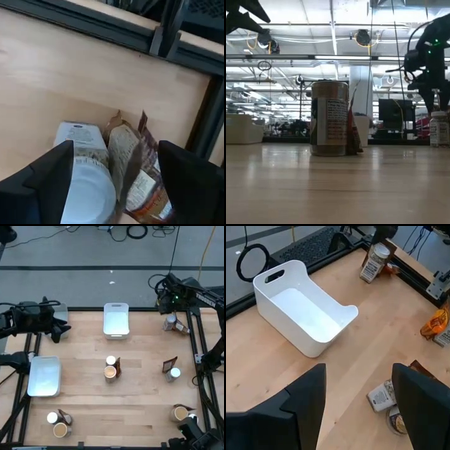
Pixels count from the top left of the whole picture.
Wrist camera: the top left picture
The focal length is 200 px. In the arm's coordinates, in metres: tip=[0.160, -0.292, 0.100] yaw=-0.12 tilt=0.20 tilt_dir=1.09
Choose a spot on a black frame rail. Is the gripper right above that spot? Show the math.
Black frame rail: pixel (214, 118)
Where the gripper would land: (99, 113)
Error right in the picture ≈ 0.122 m
Error up in the picture ≈ -0.004 m
Picture right, in the arm's axes = (cos(yaw), sin(yaw)) = (cos(-0.12), sin(-0.12)) = (0.993, -0.120)
Picture up, in the arm's axes = (-sin(yaw), cos(yaw)) = (0.120, 0.993)
Move = error right × picture right + error up × picture up = 0.122 × (0.993, -0.120) + (-0.004) × (0.120, 0.993) = (0.121, -0.019) m
Goal = tip + move = (0.160, -0.292) + (0.121, -0.019) = (0.281, -0.311) m
Length of the move = √(0.121² + (-0.019)²) = 0.122 m
Lined up (within 0.02 m)? 0.122 ≥ 0.02, so no
